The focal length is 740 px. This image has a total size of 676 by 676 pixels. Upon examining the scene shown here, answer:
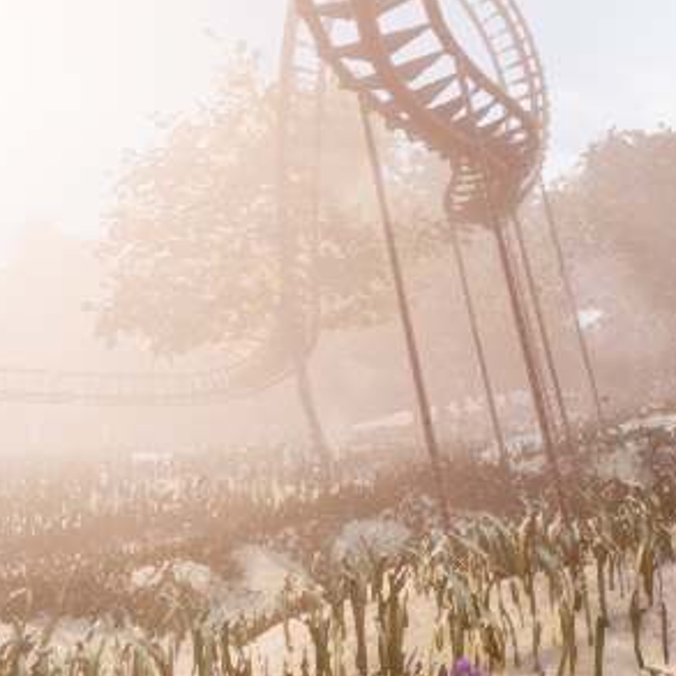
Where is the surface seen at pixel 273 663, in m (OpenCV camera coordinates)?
(-0.67, 3.96, 10.15)

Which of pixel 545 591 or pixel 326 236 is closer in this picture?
pixel 545 591

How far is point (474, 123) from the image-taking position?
13.2 m

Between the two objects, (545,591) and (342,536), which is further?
(342,536)

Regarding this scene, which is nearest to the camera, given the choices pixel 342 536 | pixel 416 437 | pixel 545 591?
pixel 545 591

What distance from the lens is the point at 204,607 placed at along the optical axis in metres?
17.2

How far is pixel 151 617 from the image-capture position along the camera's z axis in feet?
49.3

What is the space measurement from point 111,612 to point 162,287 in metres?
21.3

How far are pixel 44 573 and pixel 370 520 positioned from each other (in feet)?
27.1

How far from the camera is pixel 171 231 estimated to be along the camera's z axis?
107ft

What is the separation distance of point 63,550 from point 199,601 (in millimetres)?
8488

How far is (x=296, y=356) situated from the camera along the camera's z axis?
119 ft

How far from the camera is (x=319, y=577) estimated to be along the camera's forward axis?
19259mm

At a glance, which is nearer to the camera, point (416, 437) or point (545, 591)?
point (545, 591)

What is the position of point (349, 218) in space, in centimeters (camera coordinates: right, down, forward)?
(69, -540, 3225)

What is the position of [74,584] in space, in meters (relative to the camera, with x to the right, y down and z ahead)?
(-4.97, 4.71, 16.68)

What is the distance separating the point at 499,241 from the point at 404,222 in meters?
66.3

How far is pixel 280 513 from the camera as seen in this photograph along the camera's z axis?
21425 millimetres

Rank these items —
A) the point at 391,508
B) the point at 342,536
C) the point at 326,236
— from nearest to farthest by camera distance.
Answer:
the point at 342,536 → the point at 391,508 → the point at 326,236

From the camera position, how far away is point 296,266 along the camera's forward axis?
1212 inches

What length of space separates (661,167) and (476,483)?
192 ft

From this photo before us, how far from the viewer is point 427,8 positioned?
1225 centimetres

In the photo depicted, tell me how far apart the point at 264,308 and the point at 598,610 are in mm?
26138
